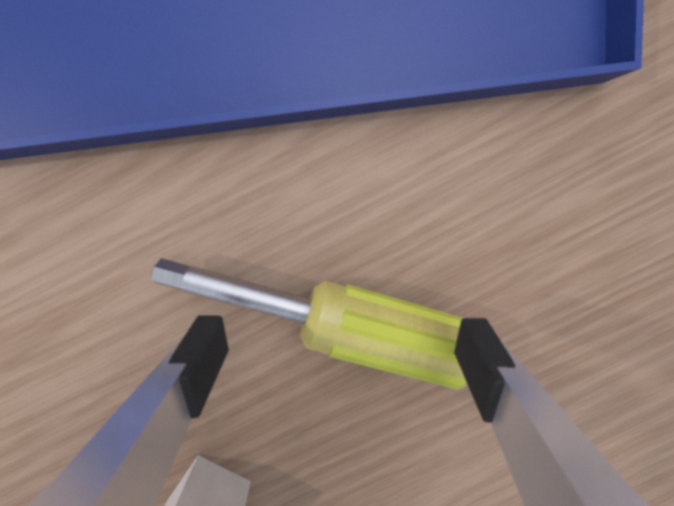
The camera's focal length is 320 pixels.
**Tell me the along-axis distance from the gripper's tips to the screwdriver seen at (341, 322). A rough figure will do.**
Around 6 mm to go.

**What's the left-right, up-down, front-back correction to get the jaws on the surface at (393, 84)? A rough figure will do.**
Shift 17 mm right, 65 mm up and 48 mm forward.

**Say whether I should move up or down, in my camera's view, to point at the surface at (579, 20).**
Up in the wrist-cam view.

